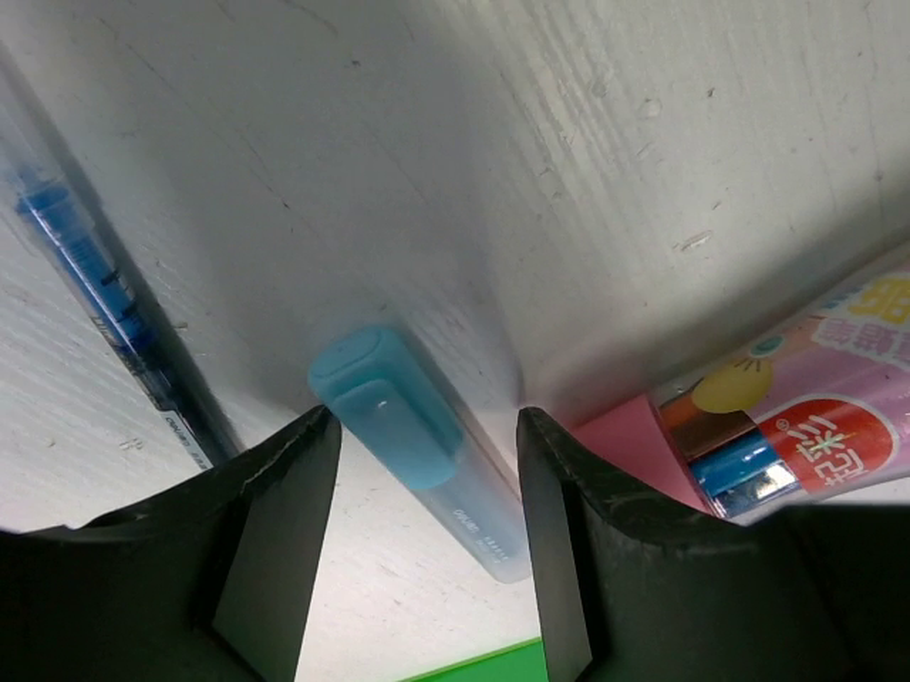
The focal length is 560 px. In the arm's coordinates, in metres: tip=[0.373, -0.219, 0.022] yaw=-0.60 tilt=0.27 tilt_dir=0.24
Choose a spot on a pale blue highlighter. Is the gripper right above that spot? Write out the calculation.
Pale blue highlighter: at (420, 455)
Where the gripper would land: (424, 409)
Error right in the picture: about -0.004 m
Error up in the picture: about 0.000 m
Picture right, in the arm's axes = (cos(yaw), sin(yaw)) = (cos(-0.60), sin(-0.60)) = (0.825, -0.565)
Picture up, in the arm's axes = (-sin(yaw), cos(yaw)) = (0.565, 0.825)
Move = error right * picture right + error up * picture up = -0.004 * (0.825, -0.565) + 0.000 * (0.565, 0.825) = (-0.003, 0.002) m
Target = tip + move = (0.373, -0.219) + (-0.003, 0.002) = (0.370, -0.217) m
Distance to move = sqrt((-0.003)^2 + 0.002^2) = 0.004 m
Lined up (within 0.02 m)? 0.004 < 0.02, so yes
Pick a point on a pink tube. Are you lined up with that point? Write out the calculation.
Pink tube: at (825, 384)
Where the gripper would land: (424, 409)
Error right in the picture: about 0.081 m
Error up in the picture: about 0.027 m
Picture right, in the arm's axes = (cos(yaw), sin(yaw)) = (cos(-0.60), sin(-0.60)) = (0.825, -0.565)
Picture up, in the arm's axes = (-sin(yaw), cos(yaw)) = (0.565, 0.825)
Move = error right * picture right + error up * picture up = 0.081 * (0.825, -0.565) + 0.027 * (0.565, 0.825) = (0.082, -0.023) m
Target = tip + move = (0.373, -0.219) + (0.082, -0.023) = (0.455, -0.242) m
Distance to move = sqrt(0.082^2 + (-0.023)^2) = 0.085 m
Lined up (within 0.02 m)? 0.085 >= 0.02, so no
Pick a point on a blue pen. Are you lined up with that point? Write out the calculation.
Blue pen: at (100, 284)
Where the gripper would land: (424, 409)
Error right in the picture: about -0.065 m
Error up in the picture: about 0.047 m
Picture right, in the arm's axes = (cos(yaw), sin(yaw)) = (cos(-0.60), sin(-0.60)) = (0.825, -0.565)
Picture up, in the arm's axes = (-sin(yaw), cos(yaw)) = (0.565, 0.825)
Move = error right * picture right + error up * picture up = -0.065 * (0.825, -0.565) + 0.047 * (0.565, 0.825) = (-0.027, 0.075) m
Target = tip + move = (0.373, -0.219) + (-0.027, 0.075) = (0.346, -0.144) m
Distance to move = sqrt((-0.027)^2 + 0.075^2) = 0.080 m
Lined up (within 0.02 m)? 0.080 >= 0.02, so no
